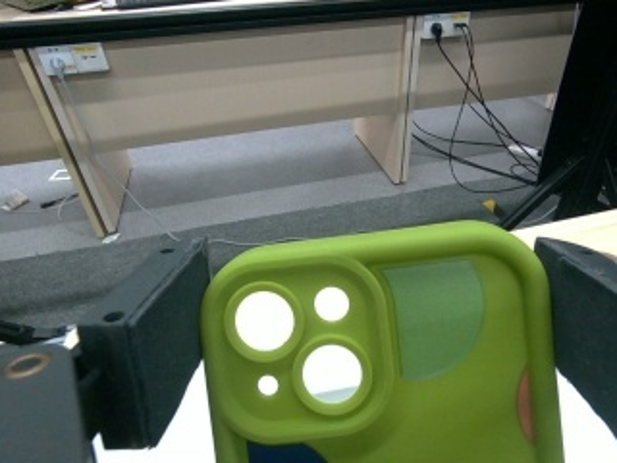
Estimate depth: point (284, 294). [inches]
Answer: 3.5in or so.
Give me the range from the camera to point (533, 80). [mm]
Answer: Looks like 1612mm.
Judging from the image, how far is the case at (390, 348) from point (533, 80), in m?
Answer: That's roughly 1.871m.
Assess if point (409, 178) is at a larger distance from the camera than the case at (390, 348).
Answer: yes
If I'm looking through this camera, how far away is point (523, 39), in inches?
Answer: Roughly 59.0in.
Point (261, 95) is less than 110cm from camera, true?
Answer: no
